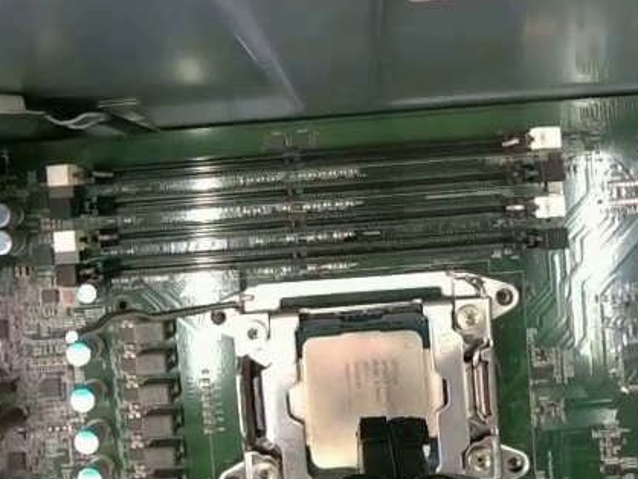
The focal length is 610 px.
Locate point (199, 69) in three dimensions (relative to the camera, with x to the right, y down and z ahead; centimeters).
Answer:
(-2.7, -3.8, 13.5)

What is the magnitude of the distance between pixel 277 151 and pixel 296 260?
1.41 inches

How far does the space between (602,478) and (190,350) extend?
14.4 cm

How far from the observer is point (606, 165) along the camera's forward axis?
19.2 cm

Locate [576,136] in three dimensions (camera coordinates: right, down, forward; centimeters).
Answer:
(8.4, -3.4, 19.2)

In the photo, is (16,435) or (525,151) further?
(16,435)

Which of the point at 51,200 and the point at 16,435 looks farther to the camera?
the point at 16,435

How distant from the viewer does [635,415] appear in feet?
0.65

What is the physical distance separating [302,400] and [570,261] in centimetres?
9.8

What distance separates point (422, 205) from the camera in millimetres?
195

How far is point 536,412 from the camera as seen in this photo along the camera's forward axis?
7.83 inches

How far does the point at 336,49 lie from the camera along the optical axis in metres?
0.12

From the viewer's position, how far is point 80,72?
135 millimetres

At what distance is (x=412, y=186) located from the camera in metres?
0.20

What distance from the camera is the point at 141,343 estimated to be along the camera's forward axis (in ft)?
0.67

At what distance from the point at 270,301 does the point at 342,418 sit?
0.144 ft

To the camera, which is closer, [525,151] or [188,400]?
[525,151]

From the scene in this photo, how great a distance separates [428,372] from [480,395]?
0.059 ft

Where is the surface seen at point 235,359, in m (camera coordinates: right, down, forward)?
(-0.027, 0.039, 0.204)

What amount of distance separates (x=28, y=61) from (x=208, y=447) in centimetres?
13.6

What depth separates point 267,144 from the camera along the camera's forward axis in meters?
0.20
